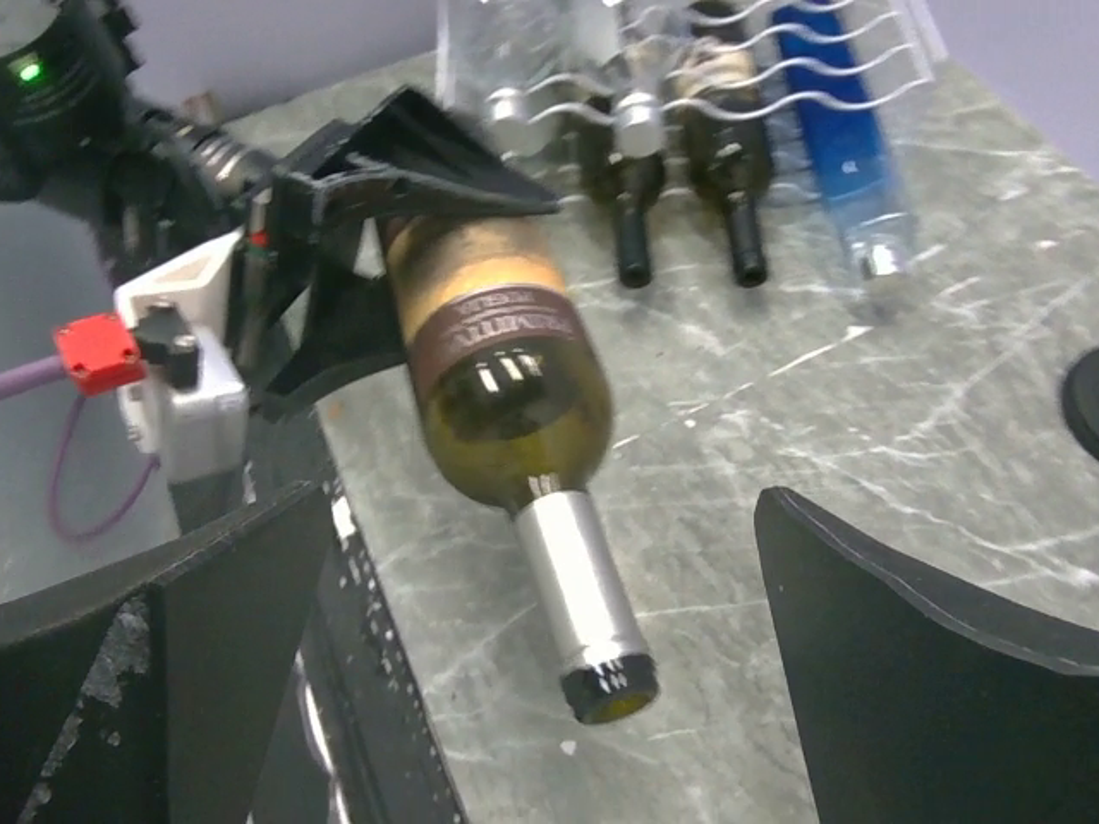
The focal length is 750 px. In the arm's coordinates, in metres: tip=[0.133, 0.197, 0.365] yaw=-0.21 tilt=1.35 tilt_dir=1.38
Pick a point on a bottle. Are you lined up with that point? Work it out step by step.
Bottle: pixel (512, 395)
Going straight down, the gripper lands at: (563, 600)
Gap right in the image ~ -0.018 m
Gap up in the image ~ 0.070 m
Image right, in the arm's axes = (cos(yaw), sin(yaw)) = (cos(-0.21), sin(-0.21)) = (0.978, -0.208)
Image up, in the arm's axes = (-sin(yaw), cos(yaw)) = (0.208, 0.978)
Move = gap right * image right + gap up * image up = -0.018 * (0.978, -0.208) + 0.070 * (0.208, 0.978) = (-0.003, 0.072) m
Target = tip + move = (0.133, 0.197) + (-0.003, 0.072) = (0.130, 0.269) m
Distance to move = sqrt((-0.003)**2 + 0.072**2) = 0.072 m
Lined up (within 0.02 m)? 0.072 >= 0.02, so no
